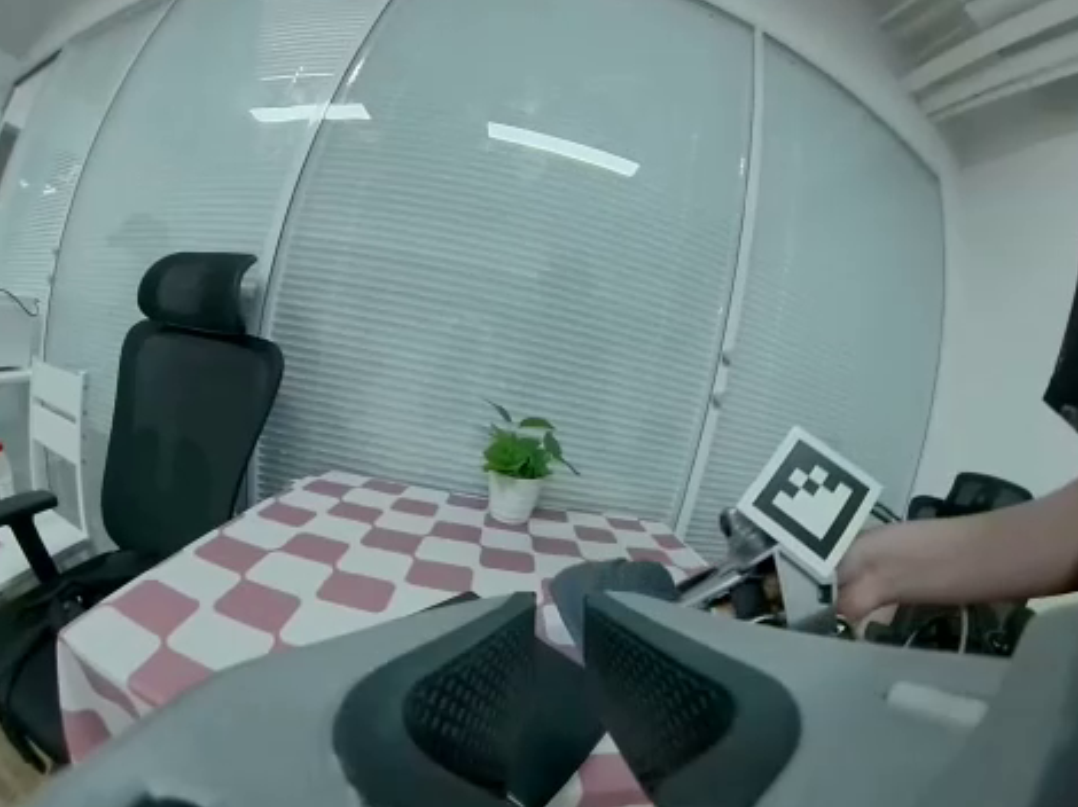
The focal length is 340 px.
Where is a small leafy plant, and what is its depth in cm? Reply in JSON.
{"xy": [524, 448], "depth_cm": 66.0}
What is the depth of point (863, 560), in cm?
16.9
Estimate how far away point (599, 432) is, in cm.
80.0
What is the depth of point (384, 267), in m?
0.676
